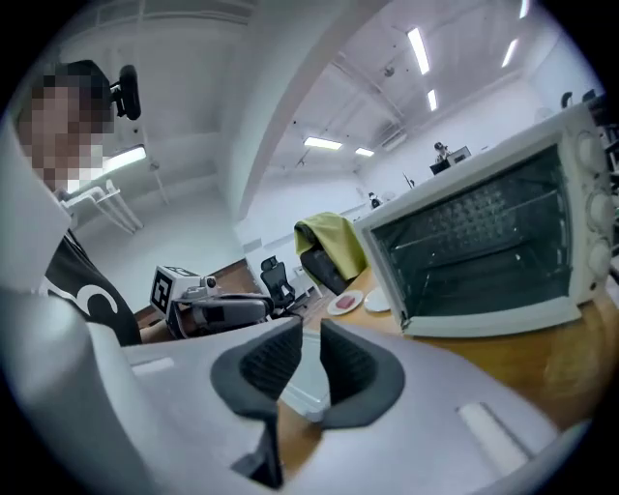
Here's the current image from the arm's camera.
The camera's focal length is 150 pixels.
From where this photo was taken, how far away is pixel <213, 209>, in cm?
265.5 cm
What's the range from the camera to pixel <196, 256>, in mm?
2325 mm
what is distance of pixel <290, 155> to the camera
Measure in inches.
128.3 in
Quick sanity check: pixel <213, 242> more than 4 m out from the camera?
no
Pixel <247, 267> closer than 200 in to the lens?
yes
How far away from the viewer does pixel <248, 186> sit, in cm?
181.5 cm
